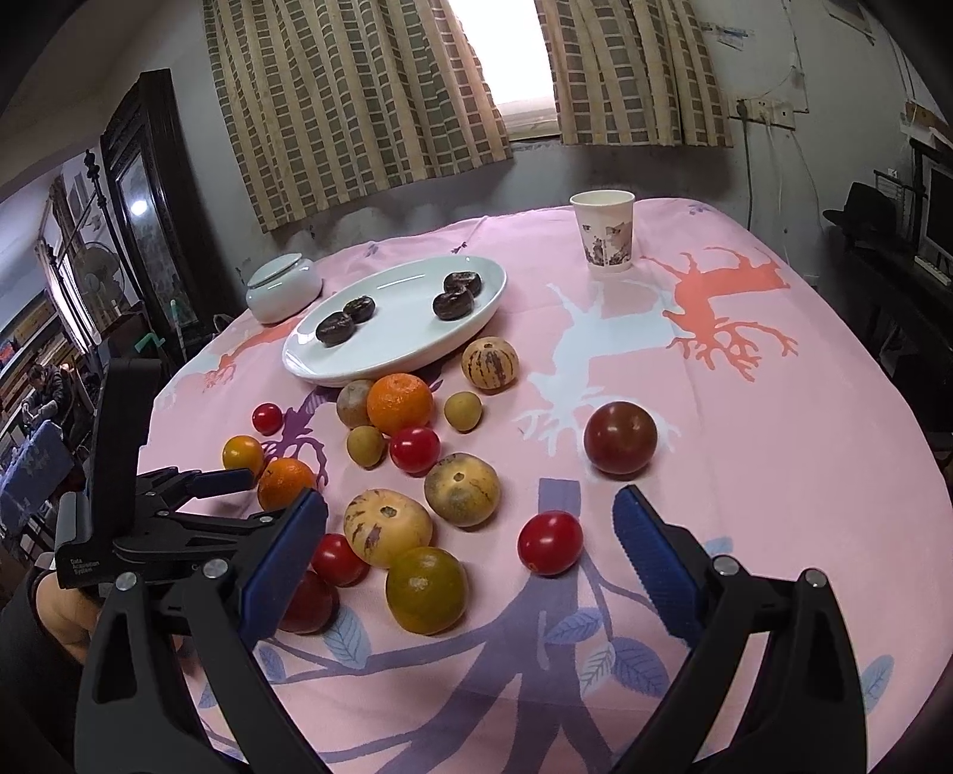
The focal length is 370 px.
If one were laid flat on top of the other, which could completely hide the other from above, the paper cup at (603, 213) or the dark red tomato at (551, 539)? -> The paper cup.
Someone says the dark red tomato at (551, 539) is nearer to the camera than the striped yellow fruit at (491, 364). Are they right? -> Yes.
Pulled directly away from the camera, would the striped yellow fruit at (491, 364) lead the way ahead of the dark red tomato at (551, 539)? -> Yes.
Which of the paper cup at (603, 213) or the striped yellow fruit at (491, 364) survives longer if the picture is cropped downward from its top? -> The striped yellow fruit.
